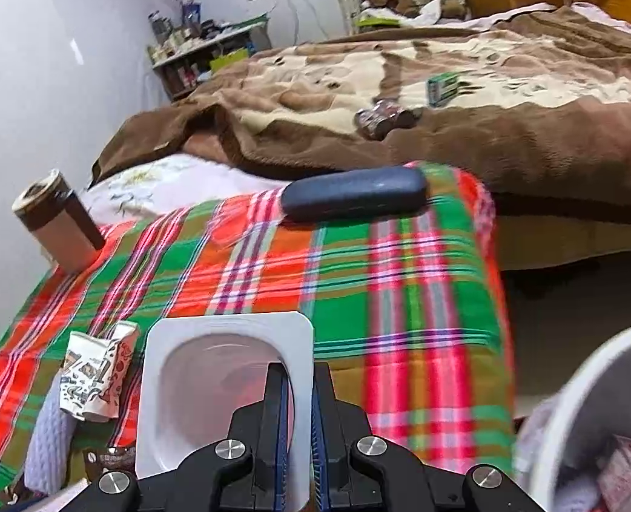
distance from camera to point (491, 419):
7 in
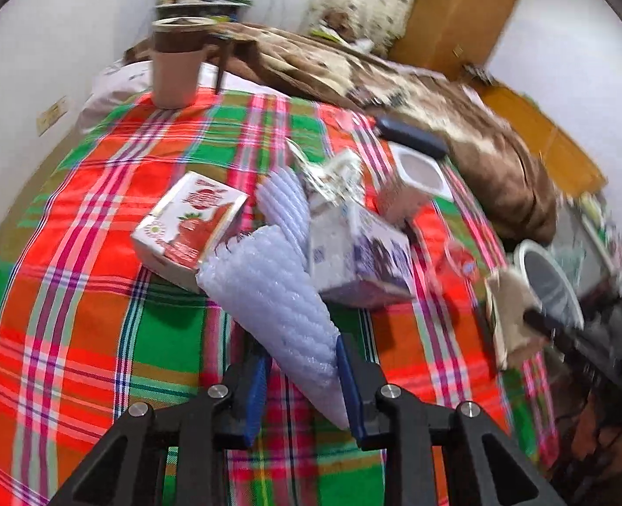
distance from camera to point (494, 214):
32 in
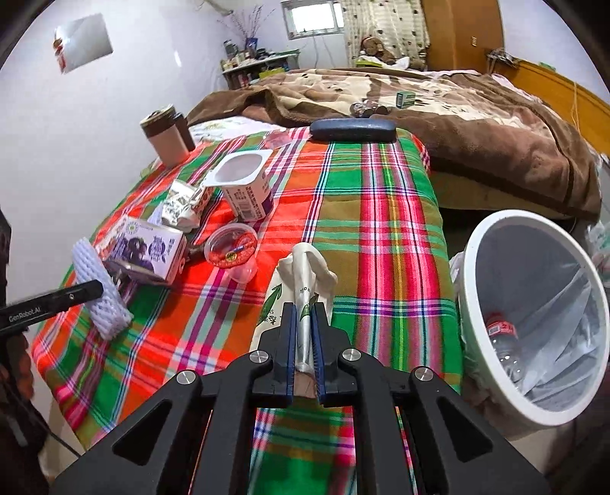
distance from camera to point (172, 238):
8 in
